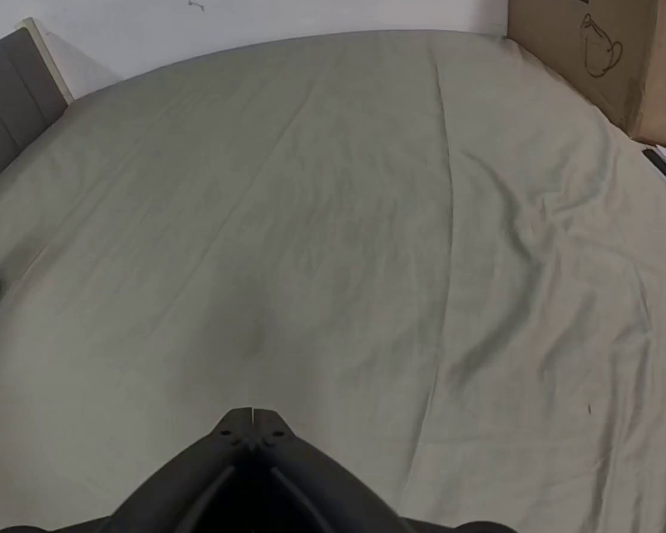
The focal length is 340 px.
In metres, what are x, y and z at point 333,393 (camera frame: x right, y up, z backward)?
(0.003, -0.086, -0.221)

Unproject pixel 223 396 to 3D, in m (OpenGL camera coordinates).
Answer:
(-0.074, -0.093, -0.219)

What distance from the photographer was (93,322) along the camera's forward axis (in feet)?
0.856

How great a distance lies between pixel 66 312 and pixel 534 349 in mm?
429

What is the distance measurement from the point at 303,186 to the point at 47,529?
407mm

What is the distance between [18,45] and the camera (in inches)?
22.95

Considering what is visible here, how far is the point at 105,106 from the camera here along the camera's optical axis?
0.702 m

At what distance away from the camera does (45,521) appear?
5.50 inches

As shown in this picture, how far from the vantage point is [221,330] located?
25.5 centimetres

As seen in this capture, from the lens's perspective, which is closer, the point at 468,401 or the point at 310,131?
the point at 468,401

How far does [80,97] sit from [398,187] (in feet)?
4.009

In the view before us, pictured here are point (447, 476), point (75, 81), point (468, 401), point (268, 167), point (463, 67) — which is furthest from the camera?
point (75, 81)

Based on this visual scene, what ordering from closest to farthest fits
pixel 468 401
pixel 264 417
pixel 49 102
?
pixel 264 417
pixel 468 401
pixel 49 102

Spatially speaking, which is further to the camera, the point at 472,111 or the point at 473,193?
the point at 472,111

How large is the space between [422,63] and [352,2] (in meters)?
0.385

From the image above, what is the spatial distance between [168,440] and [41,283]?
10.80 inches

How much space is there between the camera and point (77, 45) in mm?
751

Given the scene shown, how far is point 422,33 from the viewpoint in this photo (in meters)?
0.790

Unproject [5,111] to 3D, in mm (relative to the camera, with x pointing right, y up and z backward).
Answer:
(-914, 478, -585)

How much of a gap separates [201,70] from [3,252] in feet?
2.136

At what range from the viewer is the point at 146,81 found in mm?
775

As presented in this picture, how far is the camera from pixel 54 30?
68.0cm
